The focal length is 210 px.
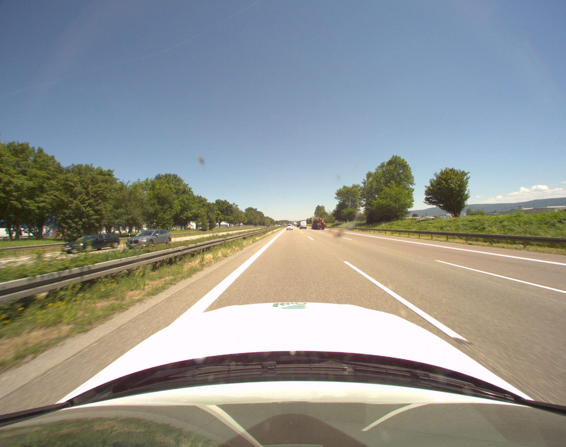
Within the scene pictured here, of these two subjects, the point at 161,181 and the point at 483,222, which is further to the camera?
the point at 161,181

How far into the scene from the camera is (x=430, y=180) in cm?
3096

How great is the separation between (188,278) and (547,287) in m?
9.11

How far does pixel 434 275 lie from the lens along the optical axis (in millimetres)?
6120

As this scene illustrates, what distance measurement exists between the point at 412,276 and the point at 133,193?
42.3 meters

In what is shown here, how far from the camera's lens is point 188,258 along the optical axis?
27.4ft

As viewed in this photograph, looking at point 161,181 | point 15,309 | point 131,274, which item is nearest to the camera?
point 15,309

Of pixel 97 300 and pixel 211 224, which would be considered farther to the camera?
pixel 211 224

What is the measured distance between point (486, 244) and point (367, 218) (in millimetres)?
36379

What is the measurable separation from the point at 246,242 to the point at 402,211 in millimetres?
35749

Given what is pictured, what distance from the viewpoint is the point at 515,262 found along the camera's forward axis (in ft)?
26.7

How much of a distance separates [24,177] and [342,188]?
7579cm

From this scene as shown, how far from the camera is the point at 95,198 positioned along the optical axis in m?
27.2

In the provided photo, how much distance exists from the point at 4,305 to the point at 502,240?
23.1 m

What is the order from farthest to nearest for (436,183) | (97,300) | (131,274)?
(436,183) → (131,274) → (97,300)

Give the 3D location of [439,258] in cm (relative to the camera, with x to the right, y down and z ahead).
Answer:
(650, 154, 902)

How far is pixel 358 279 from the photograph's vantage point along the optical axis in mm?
5687

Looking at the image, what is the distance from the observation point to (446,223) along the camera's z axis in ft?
75.7

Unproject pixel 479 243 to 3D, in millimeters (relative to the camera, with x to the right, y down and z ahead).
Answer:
(14137, 1532, 15518)

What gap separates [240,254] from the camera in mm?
11370

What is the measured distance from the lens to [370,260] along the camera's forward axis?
8.71 m

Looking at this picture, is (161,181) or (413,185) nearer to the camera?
(413,185)

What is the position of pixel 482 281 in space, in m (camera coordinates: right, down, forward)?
(5.07, 1.51, 5.49)
